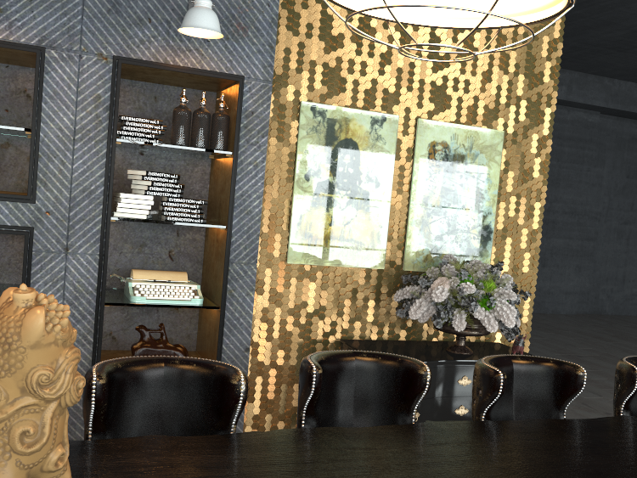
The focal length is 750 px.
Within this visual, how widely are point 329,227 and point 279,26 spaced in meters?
1.34

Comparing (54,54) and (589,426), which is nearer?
(589,426)

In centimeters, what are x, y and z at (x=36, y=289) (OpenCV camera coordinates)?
(-157, 28, 430)

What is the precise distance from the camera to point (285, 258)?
16.6 feet

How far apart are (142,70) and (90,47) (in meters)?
0.33

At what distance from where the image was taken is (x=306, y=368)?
2.63 metres

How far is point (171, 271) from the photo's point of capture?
4979 millimetres

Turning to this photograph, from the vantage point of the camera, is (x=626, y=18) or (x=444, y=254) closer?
(x=444, y=254)

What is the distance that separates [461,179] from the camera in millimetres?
5405

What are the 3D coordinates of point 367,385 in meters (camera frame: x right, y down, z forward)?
(0.19, 0.56, 2.85)

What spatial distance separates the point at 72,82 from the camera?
14.0 feet

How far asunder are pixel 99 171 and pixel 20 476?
10.1ft

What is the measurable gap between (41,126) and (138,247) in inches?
43.1

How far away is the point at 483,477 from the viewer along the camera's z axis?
210cm

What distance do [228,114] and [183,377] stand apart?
2.56 metres

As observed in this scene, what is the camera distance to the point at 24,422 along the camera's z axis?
147cm

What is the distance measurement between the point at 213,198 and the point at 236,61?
924 millimetres

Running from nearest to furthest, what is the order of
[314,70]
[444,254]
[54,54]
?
1. [54,54]
2. [314,70]
3. [444,254]

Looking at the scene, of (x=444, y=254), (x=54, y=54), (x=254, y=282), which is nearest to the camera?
(x=54, y=54)

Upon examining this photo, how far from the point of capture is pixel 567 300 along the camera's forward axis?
1387cm

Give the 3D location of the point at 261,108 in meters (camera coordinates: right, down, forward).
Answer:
(-0.35, -0.80, 4.64)

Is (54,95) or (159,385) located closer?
(159,385)

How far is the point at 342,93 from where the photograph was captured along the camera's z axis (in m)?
5.08
